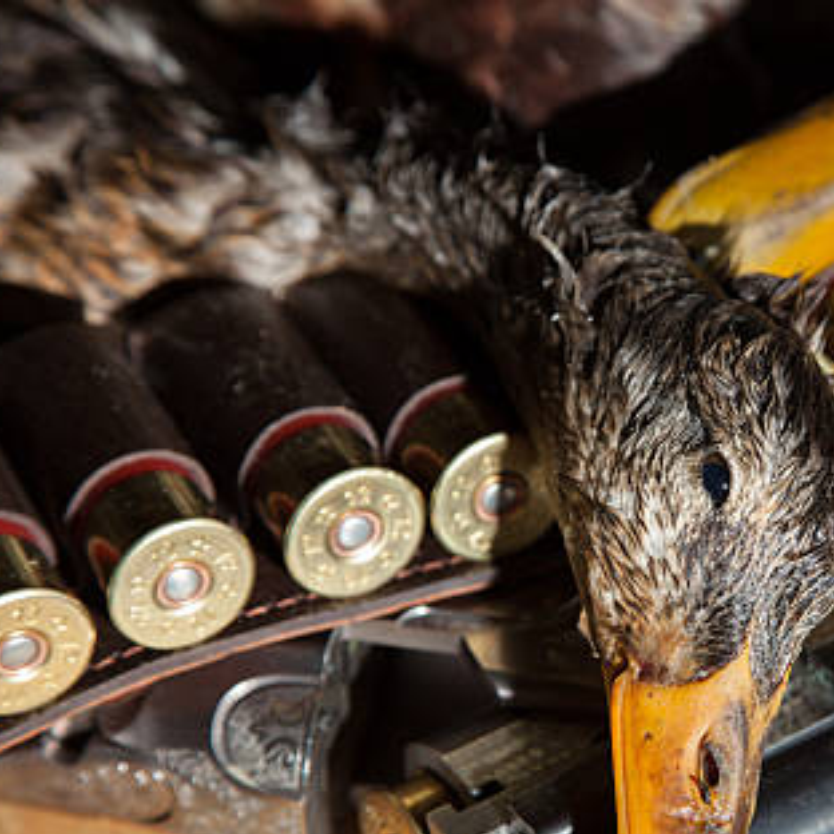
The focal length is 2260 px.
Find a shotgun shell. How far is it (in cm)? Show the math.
Location: (118, 482)
Edge pixels: (22, 338), (217, 632)
Apparent span = √((217 − 22)² + (632 − 338)²) = 353 px
True span ≈ 5.1 cm
Depth = focal length × true span ÷ apparent span = 2260 × 5.1 ÷ 353 = 32.7 cm
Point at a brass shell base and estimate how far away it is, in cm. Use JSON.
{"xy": [17, 682], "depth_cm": 31.2}
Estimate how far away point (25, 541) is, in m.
0.321
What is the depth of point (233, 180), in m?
0.364
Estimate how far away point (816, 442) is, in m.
0.302
